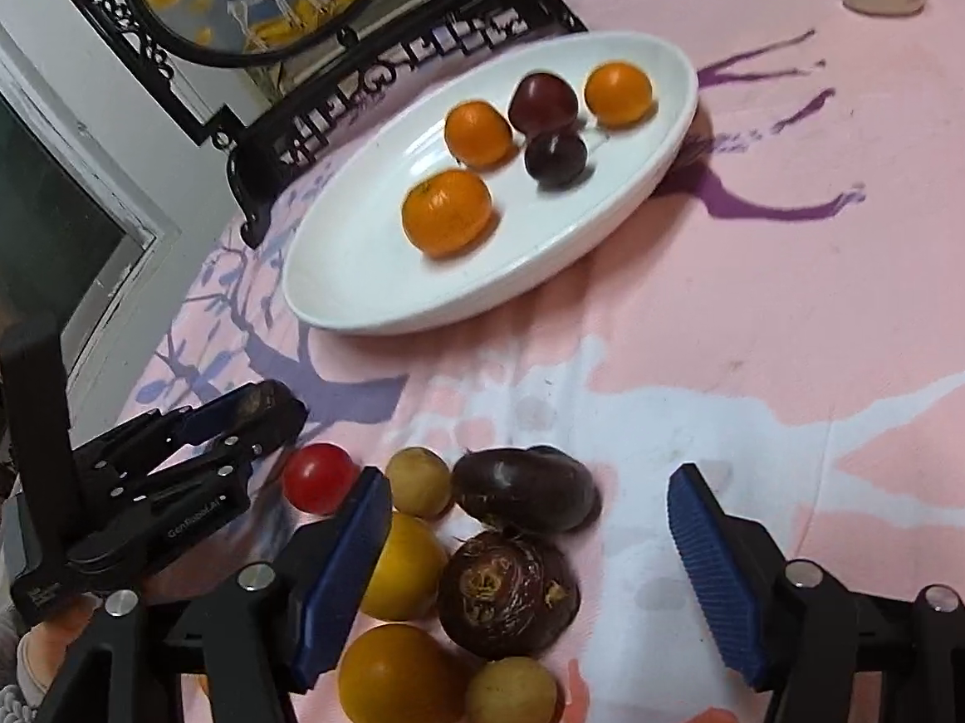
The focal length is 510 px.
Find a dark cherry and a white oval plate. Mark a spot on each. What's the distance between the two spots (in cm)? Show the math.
Dark cherry: at (555, 159), depth: about 22.8 cm
White oval plate: at (353, 276), depth: about 28.5 cm
Offset across the image: about 12.5 cm
Depth offset = 28.5 - 22.8 = 5.7 cm
Distance = sqrt(offset across the image^2 + depth offset^2) = sqrt(12.5^2 + 5.7^2) = 13.7 cm
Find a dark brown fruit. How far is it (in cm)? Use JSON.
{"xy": [509, 598], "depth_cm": 12.5}
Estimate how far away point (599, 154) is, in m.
0.25
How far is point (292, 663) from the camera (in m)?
0.06
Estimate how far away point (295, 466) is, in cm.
19.2
